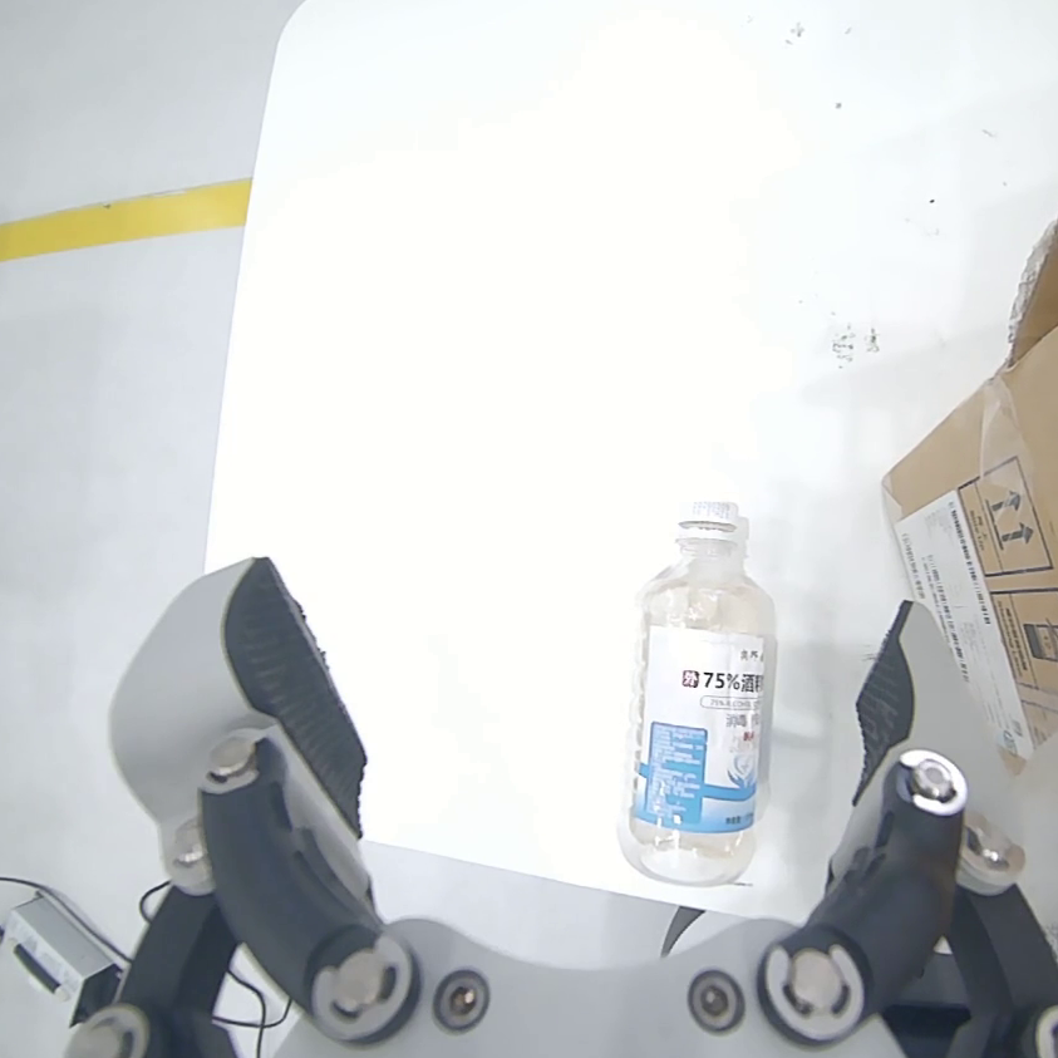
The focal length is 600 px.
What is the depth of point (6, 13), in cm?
134.7
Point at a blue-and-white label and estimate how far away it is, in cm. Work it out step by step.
Pixel: (704, 680)
Edges: (691, 831), (710, 631)
Span in the image = √((710 - 691)² + (831 - 631)²) = 201 px
True span ≈ 8.9 cm
Distance = focal length · true span / span in the image = 600 · 8.9 / 201 = 26.6 cm
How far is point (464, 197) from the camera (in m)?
0.376
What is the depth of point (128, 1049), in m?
0.061
